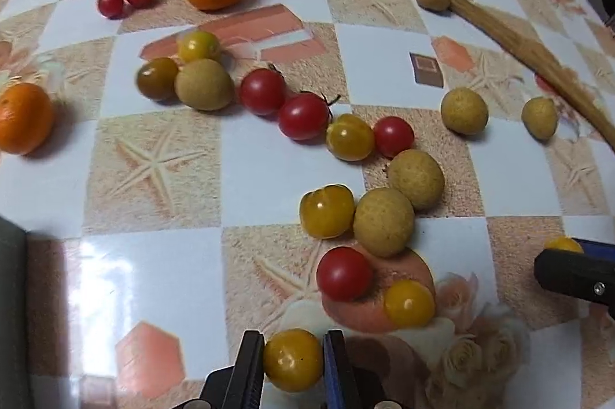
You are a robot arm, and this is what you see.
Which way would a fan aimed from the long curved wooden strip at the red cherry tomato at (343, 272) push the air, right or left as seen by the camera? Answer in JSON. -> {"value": "left"}
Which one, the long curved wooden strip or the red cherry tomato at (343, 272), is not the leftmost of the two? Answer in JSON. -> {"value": "the long curved wooden strip"}
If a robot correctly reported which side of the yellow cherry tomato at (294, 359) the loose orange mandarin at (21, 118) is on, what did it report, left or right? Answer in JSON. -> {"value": "left"}
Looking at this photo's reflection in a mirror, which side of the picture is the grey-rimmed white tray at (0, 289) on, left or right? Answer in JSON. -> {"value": "right"}
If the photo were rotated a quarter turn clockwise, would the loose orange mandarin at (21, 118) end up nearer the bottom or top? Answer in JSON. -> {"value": "top"}
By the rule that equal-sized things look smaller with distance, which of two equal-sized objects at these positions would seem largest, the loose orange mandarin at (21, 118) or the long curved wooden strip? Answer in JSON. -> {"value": "the loose orange mandarin"}
